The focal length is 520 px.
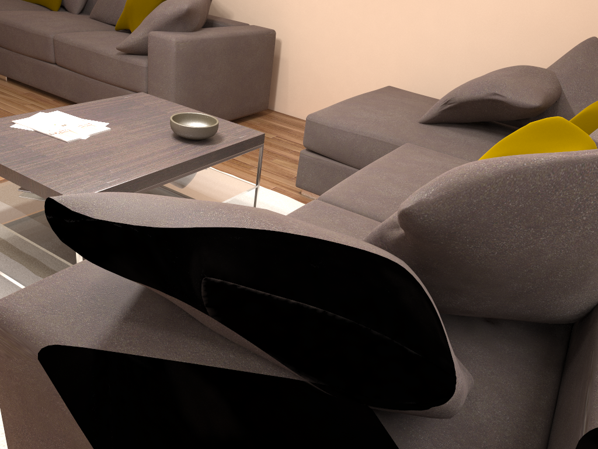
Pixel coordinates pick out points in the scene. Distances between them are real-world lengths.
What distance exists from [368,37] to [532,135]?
2.94 metres

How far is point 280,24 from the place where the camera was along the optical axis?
182 inches

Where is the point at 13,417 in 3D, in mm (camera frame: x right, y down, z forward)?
(-557, 377, 1011)

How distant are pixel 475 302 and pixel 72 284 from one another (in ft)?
2.79

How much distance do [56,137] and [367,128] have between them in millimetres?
1611

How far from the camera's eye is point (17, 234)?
79.9 inches

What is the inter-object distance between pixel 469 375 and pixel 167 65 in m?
3.10

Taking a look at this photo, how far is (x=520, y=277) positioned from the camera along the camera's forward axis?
105 centimetres

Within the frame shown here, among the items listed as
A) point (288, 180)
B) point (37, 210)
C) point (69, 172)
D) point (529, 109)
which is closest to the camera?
point (69, 172)

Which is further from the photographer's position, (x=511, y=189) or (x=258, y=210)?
(x=258, y=210)

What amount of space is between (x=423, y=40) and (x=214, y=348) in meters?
3.69

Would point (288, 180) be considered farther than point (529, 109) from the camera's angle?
Yes

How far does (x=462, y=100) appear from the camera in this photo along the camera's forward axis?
283 cm

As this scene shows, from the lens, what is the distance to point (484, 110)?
288 cm

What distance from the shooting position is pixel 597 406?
3.00 ft

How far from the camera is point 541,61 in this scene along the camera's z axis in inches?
144

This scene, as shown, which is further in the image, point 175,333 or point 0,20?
point 0,20

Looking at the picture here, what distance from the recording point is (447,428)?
1.06 metres

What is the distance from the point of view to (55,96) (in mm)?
4468

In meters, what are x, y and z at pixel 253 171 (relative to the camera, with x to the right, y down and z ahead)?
(-0.32, -0.37, 3.58)

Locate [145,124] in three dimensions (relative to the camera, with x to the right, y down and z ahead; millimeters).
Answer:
(-734, -478, 2470)

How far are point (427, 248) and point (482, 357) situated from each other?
429mm

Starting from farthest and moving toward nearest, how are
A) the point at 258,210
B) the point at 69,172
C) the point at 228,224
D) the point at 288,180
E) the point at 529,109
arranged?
the point at 288,180, the point at 529,109, the point at 69,172, the point at 258,210, the point at 228,224
